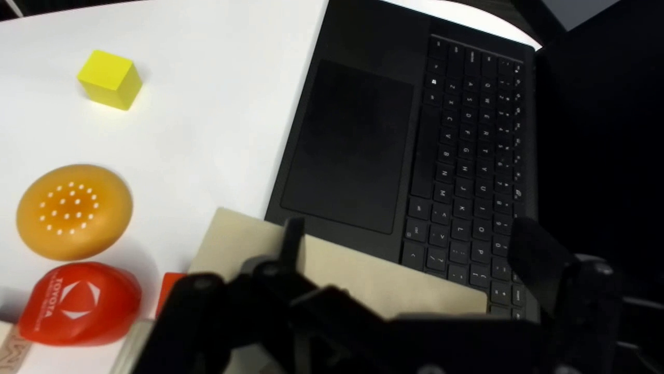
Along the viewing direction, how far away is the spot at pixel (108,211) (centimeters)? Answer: 26.3 cm
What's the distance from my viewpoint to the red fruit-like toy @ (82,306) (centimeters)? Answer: 21.2 cm
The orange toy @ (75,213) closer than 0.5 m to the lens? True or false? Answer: true
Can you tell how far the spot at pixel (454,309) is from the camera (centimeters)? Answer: 16.2 cm
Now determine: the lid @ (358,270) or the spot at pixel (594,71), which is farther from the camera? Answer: the spot at pixel (594,71)
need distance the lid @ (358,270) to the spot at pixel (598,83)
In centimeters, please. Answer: 31.0 cm
